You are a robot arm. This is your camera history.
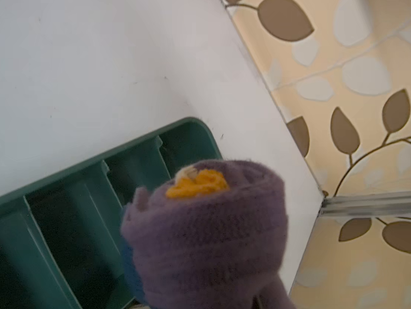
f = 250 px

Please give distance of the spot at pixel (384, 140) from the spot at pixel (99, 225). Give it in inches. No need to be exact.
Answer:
Around 21 inches
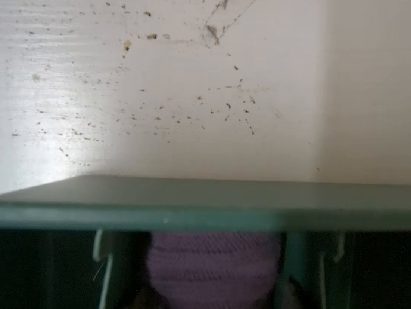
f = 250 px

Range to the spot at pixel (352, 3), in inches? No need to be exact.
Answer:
Around 5 inches
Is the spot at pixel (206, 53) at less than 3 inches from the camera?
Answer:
No
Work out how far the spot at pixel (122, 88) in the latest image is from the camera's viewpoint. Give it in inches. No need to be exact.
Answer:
Around 5 inches
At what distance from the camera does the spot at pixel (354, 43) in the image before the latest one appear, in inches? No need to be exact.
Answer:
Around 17 inches
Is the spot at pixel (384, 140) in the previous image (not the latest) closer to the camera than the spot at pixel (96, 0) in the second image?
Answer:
No
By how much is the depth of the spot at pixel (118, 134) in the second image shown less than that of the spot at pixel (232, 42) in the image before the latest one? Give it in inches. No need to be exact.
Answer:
14 inches
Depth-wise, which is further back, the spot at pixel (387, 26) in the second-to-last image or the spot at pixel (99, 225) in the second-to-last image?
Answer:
The spot at pixel (387, 26) in the second-to-last image
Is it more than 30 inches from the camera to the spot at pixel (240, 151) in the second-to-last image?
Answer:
No
